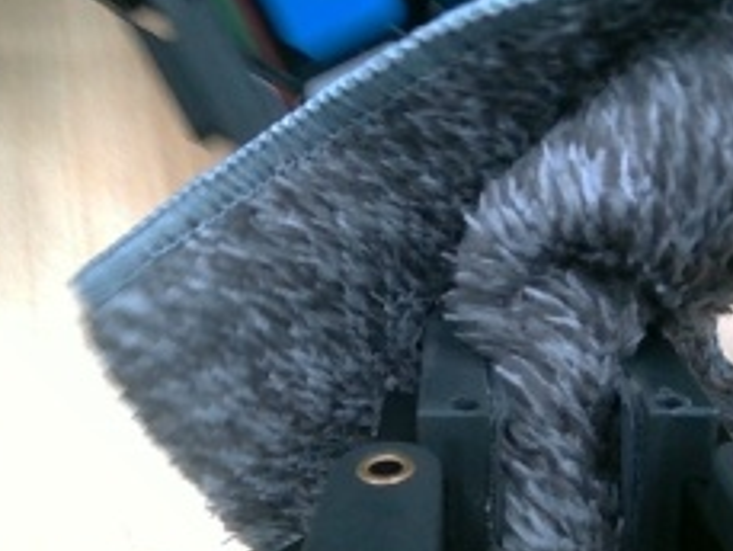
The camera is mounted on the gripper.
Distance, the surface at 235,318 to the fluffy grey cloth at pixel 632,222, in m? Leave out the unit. 0.051
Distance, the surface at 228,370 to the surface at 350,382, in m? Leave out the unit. 0.016
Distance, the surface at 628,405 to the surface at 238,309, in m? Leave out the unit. 0.050
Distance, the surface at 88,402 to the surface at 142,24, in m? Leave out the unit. 0.111
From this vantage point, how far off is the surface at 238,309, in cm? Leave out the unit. 9.3
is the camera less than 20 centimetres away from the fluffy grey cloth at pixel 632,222 yes
